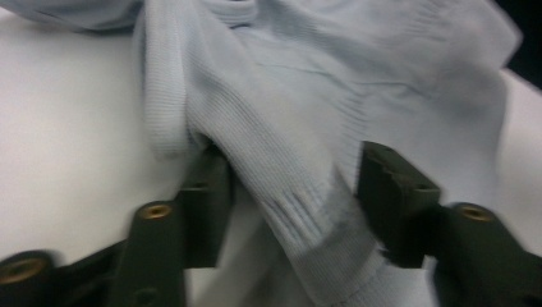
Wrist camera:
Question: What's the difference between how far the point at (58, 253) is and how far the point at (315, 216) is from the camera? (in cm) Digits only.
Answer: 2.5

Question: What's the difference between how far the point at (297, 68) is and how far the point at (111, 170) is from the camera? (in cm) Digits only.
Answer: 4.7

Question: What's the difference between how far the point at (249, 270) is and how far the point at (193, 142) is from the camera? (in cm) Digits only.
Answer: 2.8

Question: what depth is the point at (194, 237) at
(in cm) Digits only.
Answer: 7.6

